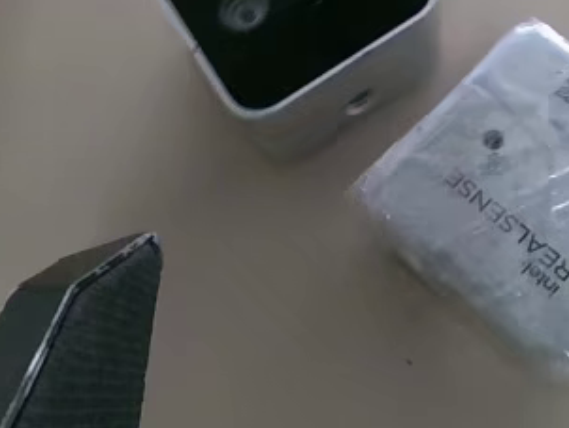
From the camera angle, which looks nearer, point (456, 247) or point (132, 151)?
point (456, 247)

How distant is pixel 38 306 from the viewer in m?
0.08

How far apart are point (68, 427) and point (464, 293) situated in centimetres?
6.3

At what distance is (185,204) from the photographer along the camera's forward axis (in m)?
0.14

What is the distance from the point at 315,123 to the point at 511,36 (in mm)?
37

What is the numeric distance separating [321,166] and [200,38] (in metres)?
0.03

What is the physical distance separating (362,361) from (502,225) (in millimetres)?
33

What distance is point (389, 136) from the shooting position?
13.9 centimetres

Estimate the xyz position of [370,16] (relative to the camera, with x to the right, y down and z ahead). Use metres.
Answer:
(0.015, -0.034, 0.126)

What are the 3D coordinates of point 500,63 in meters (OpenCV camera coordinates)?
(0.035, -0.025, 0.120)

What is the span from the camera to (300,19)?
0.13 m

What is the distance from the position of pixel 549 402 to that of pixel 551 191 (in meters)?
0.03

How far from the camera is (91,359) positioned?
0.256 feet

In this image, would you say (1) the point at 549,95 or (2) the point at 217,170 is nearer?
(1) the point at 549,95

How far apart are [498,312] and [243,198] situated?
0.05m

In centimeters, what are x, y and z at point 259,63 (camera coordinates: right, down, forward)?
(-0.4, -2.6, 12.7)

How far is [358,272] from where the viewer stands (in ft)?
0.43

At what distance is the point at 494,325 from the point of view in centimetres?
11.1

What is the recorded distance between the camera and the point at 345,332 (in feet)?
0.42

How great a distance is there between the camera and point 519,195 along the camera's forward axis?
0.371 feet
